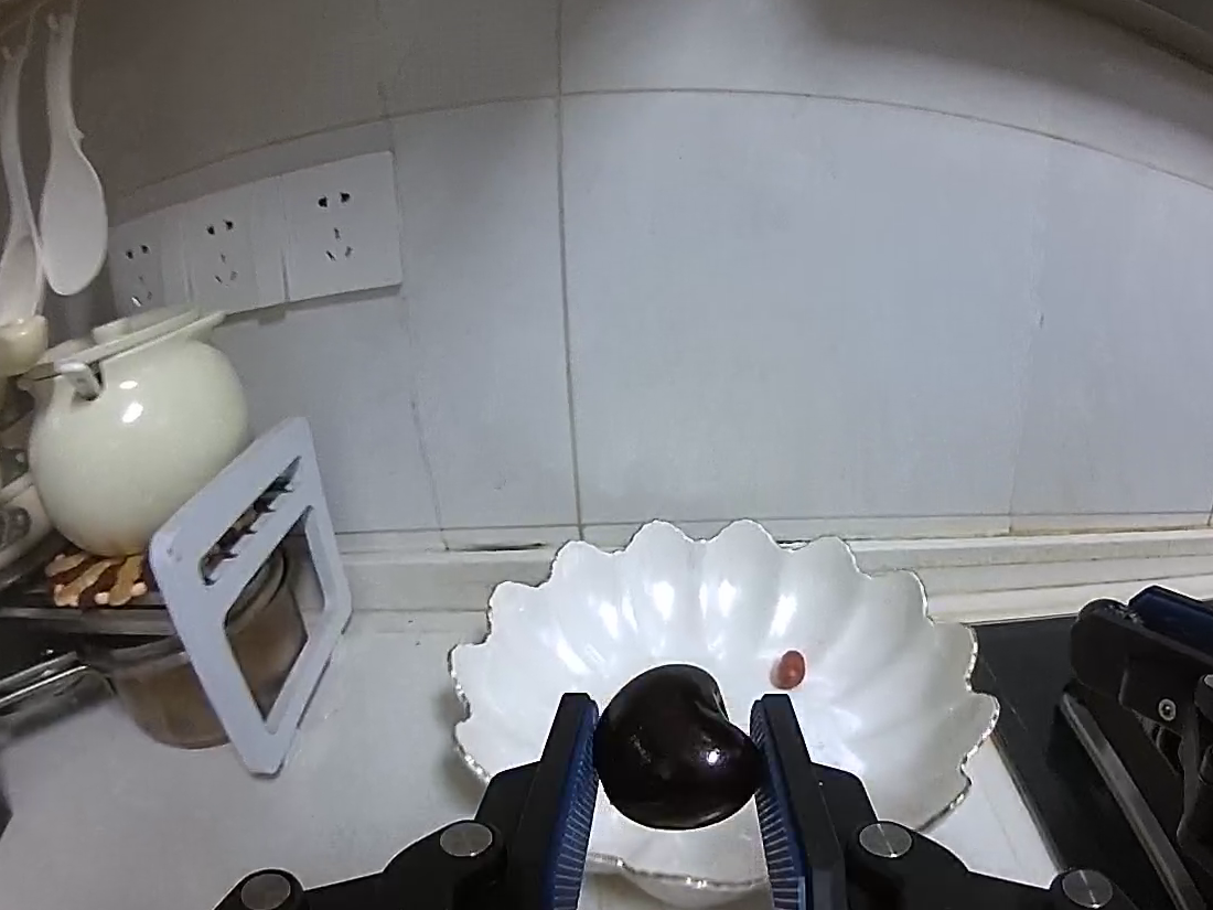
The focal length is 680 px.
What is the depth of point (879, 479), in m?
0.482
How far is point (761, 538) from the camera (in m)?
0.465
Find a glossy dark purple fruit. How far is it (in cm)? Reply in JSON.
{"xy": [678, 768], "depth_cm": 10.4}
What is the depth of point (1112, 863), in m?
0.278
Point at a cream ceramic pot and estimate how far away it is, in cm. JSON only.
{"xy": [139, 415], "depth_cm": 28.1}
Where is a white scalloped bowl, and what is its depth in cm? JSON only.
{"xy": [887, 704], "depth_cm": 38.3}
